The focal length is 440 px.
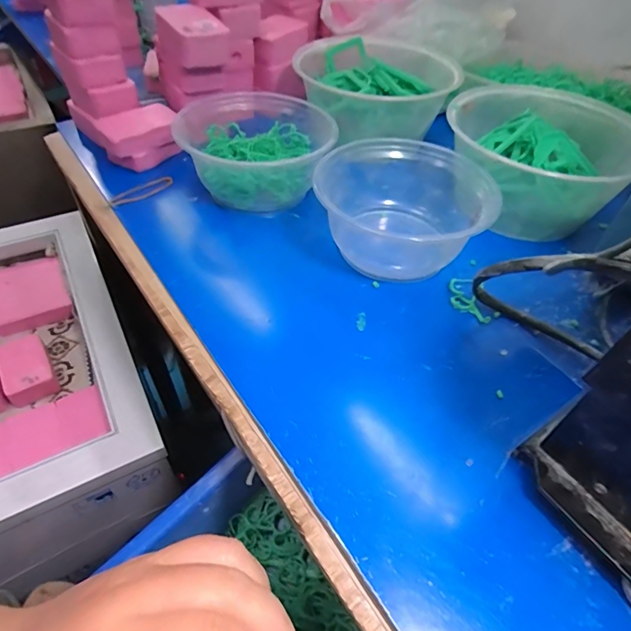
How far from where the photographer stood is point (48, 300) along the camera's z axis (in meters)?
0.53

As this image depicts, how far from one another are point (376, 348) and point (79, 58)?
0.37 meters

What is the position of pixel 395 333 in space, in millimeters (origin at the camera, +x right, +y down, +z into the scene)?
(56, 12, 304)

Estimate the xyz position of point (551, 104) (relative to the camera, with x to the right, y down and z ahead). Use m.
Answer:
(0.227, -0.203, 0.422)

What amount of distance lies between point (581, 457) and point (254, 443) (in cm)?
16.7

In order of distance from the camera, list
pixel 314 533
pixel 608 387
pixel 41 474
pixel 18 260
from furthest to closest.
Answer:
pixel 18 260
pixel 41 474
pixel 314 533
pixel 608 387

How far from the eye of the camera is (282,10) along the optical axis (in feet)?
1.60

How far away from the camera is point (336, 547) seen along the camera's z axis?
0.21 meters

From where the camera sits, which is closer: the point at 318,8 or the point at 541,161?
the point at 541,161

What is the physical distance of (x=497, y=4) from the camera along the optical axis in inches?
23.67

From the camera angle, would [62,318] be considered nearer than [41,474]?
No

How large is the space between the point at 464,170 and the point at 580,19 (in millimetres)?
574

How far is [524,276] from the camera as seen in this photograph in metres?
0.35

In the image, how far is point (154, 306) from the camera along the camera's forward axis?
1.023 feet

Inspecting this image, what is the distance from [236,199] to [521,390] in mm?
271

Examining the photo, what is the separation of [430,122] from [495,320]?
0.24 m

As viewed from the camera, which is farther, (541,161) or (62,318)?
(62,318)

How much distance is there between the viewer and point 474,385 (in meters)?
0.28

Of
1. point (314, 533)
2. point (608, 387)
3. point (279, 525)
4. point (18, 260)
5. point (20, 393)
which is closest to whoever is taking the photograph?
point (608, 387)

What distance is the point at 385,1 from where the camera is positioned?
504 millimetres

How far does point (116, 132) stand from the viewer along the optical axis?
0.42 meters

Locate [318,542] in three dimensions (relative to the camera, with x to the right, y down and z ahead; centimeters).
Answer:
(0.1, 11.1, 21.5)

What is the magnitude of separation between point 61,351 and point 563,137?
1.853 feet
